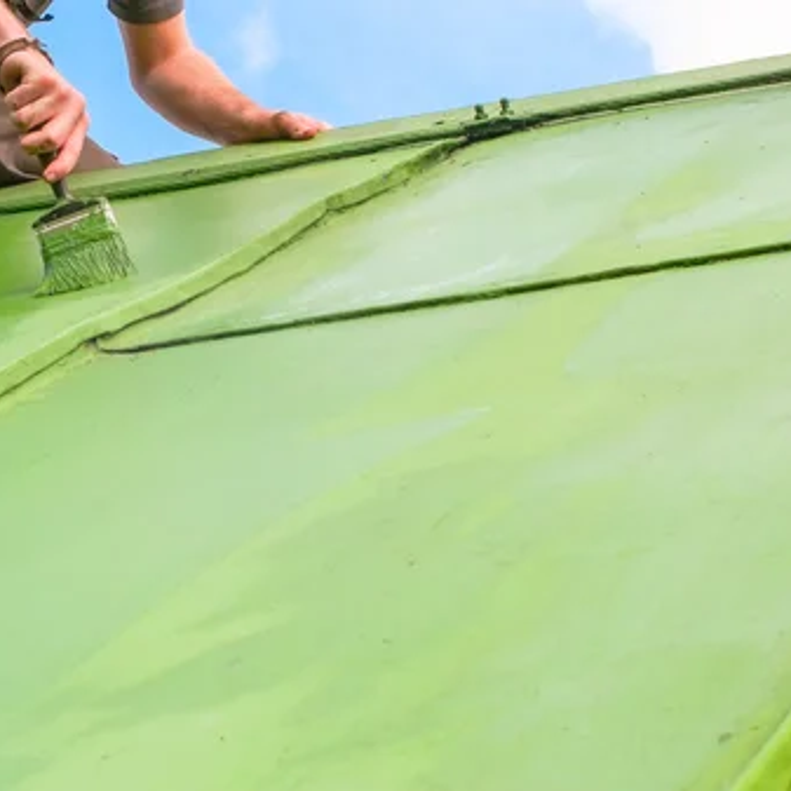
Operator: Quick check: width of the paintbrush at x=80, y=242? Tell me briefly.
Robot: Looks like 0.3 feet.
